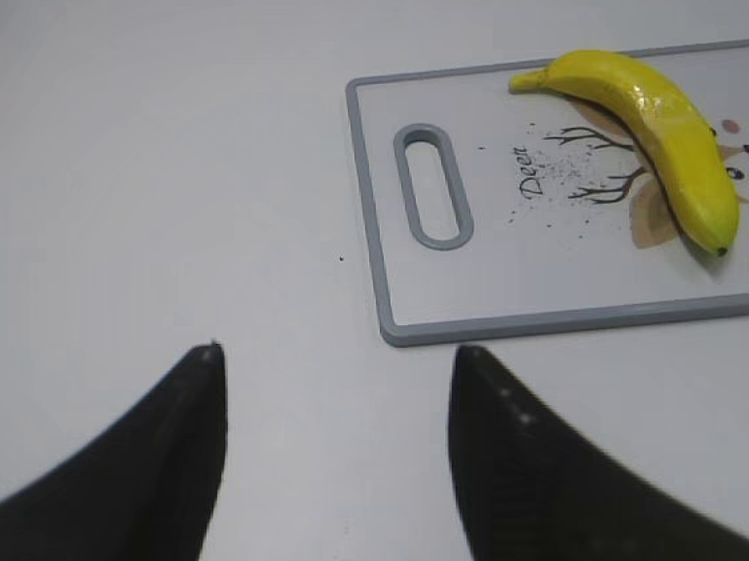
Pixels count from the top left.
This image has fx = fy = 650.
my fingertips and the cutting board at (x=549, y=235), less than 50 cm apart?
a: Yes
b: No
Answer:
a: Yes
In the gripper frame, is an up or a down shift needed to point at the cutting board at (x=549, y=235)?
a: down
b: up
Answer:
a: down
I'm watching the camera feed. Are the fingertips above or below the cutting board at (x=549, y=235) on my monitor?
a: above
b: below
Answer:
b: below
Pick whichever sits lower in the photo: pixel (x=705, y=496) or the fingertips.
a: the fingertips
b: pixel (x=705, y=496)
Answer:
b: pixel (x=705, y=496)
